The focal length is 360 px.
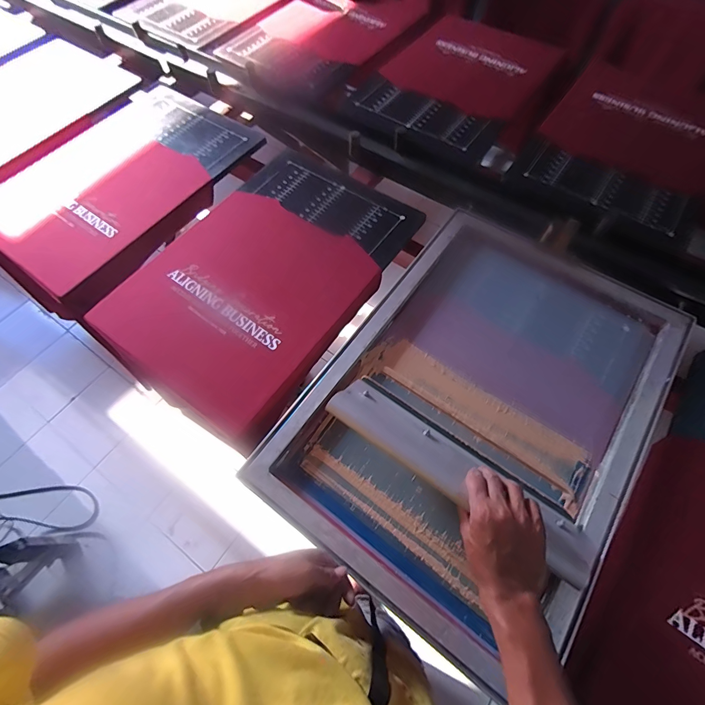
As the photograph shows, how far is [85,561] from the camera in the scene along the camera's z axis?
1.230 meters

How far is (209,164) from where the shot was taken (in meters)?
0.842

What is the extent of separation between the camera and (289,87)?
0.963 metres

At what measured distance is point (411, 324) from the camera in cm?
66.8

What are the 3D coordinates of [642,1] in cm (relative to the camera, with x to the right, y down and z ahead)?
(89.9, -109.0, 112.6)

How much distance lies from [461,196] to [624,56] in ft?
3.068

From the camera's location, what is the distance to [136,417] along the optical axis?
142.8 centimetres

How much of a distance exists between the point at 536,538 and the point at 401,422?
204mm

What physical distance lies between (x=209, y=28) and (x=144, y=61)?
233 millimetres

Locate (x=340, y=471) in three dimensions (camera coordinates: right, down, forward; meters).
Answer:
(-0.018, 0.181, 0.552)

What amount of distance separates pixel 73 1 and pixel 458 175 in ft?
4.517

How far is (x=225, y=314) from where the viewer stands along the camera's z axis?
26.77 inches

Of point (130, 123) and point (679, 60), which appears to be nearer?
point (130, 123)

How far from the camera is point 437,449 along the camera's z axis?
0.495 metres

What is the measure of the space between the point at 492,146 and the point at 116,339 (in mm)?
907

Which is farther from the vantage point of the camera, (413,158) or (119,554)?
(119,554)

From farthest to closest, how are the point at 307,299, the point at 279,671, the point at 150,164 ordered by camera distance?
the point at 150,164
the point at 307,299
the point at 279,671

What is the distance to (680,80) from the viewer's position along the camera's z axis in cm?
117.1

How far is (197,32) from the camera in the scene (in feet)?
3.636

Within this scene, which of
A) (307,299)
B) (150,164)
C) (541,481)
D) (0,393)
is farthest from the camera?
(0,393)

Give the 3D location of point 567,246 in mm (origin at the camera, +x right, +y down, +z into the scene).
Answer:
(407, -201, 686)

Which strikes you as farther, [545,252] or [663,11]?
[663,11]

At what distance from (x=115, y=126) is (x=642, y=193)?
130.5 centimetres
